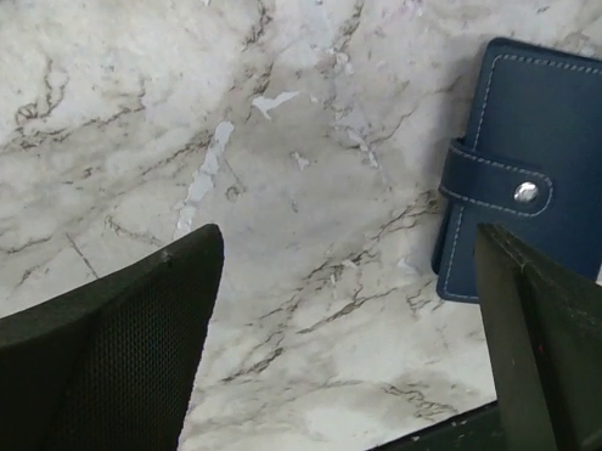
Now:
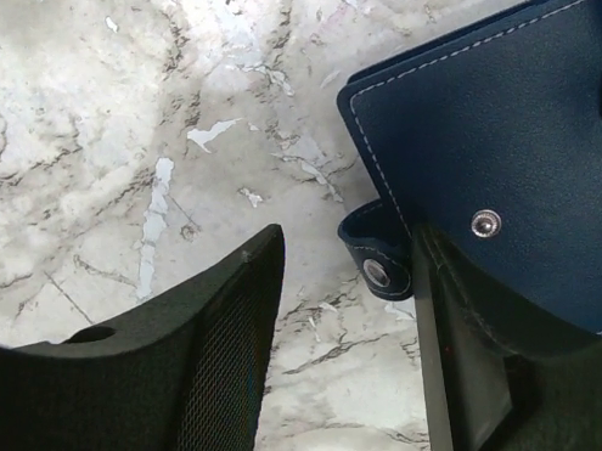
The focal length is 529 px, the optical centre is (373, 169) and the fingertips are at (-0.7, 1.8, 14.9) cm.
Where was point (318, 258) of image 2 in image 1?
[350, 218]
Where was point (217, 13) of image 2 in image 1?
[301, 1]
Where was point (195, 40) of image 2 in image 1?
[277, 20]
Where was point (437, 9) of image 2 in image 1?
[470, 19]
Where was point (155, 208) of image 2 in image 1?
[205, 169]
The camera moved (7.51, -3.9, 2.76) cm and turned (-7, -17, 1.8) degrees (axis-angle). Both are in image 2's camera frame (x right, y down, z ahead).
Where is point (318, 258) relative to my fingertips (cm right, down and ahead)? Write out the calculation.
Same point in image 1: (350, 218)
Lens distortion: small
Corrected for the turn = (350, 218) rotated by (7, 17, -1.8) degrees = (510, 151)
Parallax in x = 510 − 318 = 192 px
Pixels from centre = 510 − 373 = 137 px
Depth = (focal length × move right − pixels from centre × move ahead) / parallax = (529 × 7.51 − 137 × 2.76) / 192 = (3972.79 − 378.12) / 192 = 3594.67 / 192 = 18.7 cm
Right of the camera = (x − centre x) × depth / focal length = (318 − 373) × 18.7 / 529 = -1.9 cm
Down from the camera = (y − centre y) × depth / focal length = (258 − 169) × 18.7 / 529 = 3.1 cm
From the fingertips = (right, down, depth) − fingertips = (-1.9, 3.1, 18.7) − (-0.7, 1.8, 14.9) = (-1.2, 1.3, 3.8) cm
Would the fingertips close on that exact spot? no
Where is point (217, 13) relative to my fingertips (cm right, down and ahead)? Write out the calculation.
Same point in image 1: (301, 1)
Lens distortion: small
Corrected for the turn = (301, 1) rotated by (7, 17, -1.8) degrees = (453, -74)
Parallax in x = 453 − 217 = 236 px
Pixels from centre = 453 − 373 = 80 px
Depth = (focal length × move right − pixels from centre × move ahead) / parallax = (529 × 7.51 − 80 × 2.76) / 236 = (3972.79 − 220.8) / 236 = 3751.99 / 236 = 15.9 cm
Right of the camera = (x − centre x) × depth / focal length = (217 − 373) × 15.9 / 529 = -4.7 cm
Down from the camera = (y − centre y) × depth / focal length = (13 − 169) × 15.9 / 529 = -4.7 cm
From the fingertips = (right, down, depth) − fingertips = (-4.7, -4.7, 15.9) − (-0.7, 1.8, 14.9) = (-4.0, -6.5, 1.0) cm
Would the fingertips close on that exact spot? no
